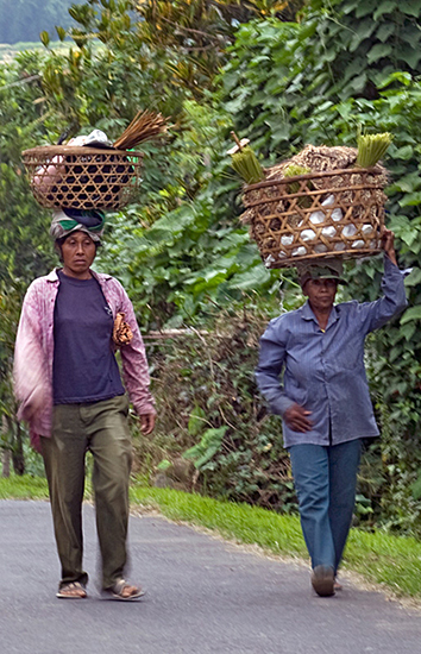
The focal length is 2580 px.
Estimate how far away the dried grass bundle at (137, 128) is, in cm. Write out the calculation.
Endpoints: (113, 148), (166, 118)
Actual size ≈ 34.1 cm
Size in the image = √((166 − 113)² + (148 − 118)²) = 61 px
Distance = focal length × actual size / size in the image = 2580 × 34.1 / 61 = 1442.3 cm
